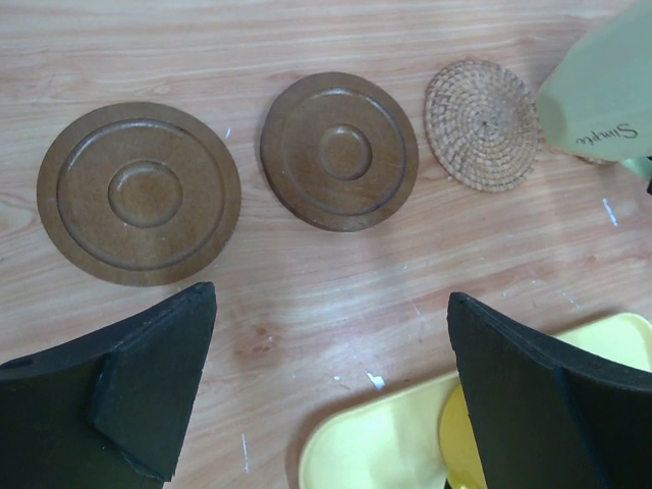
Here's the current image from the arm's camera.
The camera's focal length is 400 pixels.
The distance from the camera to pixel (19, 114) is 22.5 centimeters.
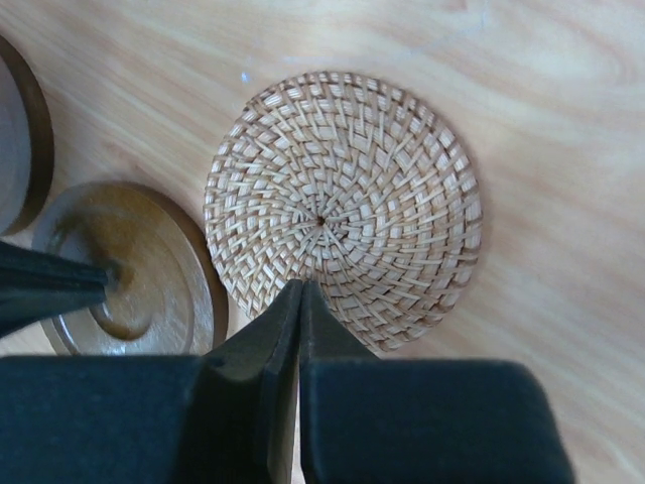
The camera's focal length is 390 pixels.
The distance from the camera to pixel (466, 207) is 12.8 centimeters.
